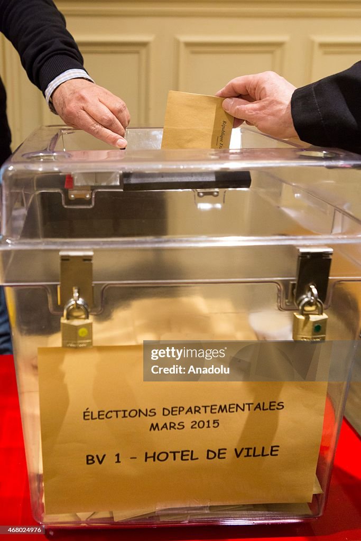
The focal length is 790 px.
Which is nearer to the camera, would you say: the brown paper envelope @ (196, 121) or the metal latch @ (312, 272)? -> metal latch
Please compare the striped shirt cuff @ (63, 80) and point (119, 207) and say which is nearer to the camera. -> point (119, 207)
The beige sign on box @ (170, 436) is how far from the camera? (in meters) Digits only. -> 0.833
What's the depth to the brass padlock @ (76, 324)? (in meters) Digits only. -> 0.771
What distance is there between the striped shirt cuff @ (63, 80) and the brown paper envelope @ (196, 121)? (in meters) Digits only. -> 0.276
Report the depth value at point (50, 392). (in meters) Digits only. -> 0.801
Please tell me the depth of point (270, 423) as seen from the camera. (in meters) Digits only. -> 0.844
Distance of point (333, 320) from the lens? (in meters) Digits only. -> 0.828
